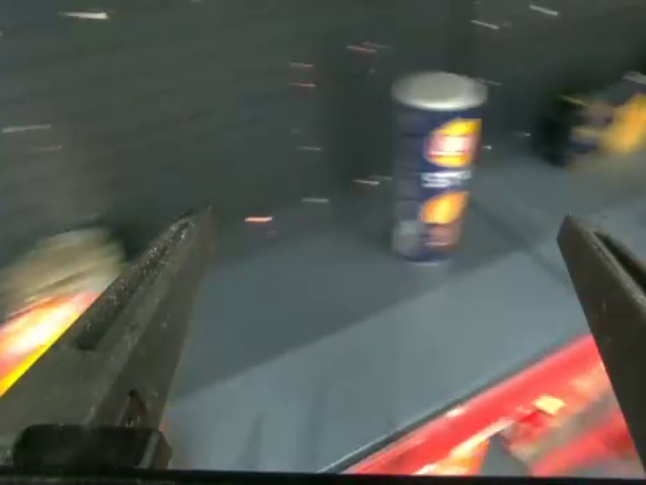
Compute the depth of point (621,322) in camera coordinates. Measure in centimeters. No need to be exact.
9 cm.
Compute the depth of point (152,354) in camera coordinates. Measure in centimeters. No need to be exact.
9 cm.
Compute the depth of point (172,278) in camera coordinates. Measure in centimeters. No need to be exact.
10 cm.
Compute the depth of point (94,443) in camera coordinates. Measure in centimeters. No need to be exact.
7 cm.
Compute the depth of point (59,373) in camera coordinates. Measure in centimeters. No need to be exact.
7 cm.
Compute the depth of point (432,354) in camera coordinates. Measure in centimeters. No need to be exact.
41 cm.
